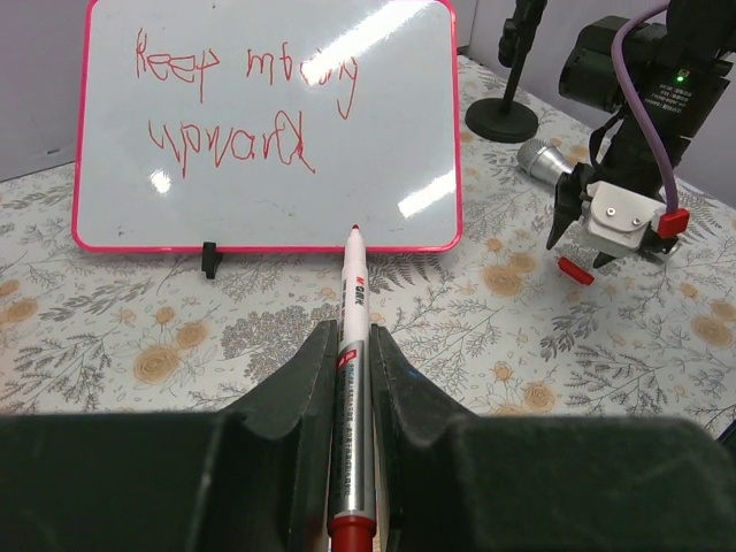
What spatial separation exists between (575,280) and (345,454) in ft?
1.574

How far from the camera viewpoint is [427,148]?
0.496 metres

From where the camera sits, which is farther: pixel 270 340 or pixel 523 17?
pixel 523 17

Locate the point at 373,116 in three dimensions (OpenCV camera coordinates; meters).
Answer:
(0.016, -0.181, 0.498)

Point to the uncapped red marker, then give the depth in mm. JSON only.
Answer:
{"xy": [349, 289], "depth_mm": 155}

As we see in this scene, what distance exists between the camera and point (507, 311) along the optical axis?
1.556 ft

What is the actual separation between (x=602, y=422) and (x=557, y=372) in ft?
1.433

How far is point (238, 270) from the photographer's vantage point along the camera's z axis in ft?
1.618

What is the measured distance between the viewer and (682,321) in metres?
0.476

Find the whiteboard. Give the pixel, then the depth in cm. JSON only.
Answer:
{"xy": [265, 224], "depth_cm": 48.3}

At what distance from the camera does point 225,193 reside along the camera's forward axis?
0.485 meters

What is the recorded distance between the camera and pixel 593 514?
1.17 inches

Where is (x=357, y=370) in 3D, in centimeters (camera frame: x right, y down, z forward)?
(-0.1, 2.4, 12.2)

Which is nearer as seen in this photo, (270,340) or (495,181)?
(270,340)

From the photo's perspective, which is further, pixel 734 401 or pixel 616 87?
pixel 734 401

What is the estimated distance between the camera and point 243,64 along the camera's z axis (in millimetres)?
500

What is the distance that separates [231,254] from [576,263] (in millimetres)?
399

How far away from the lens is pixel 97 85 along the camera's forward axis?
0.493 metres

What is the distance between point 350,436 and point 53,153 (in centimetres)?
69.9
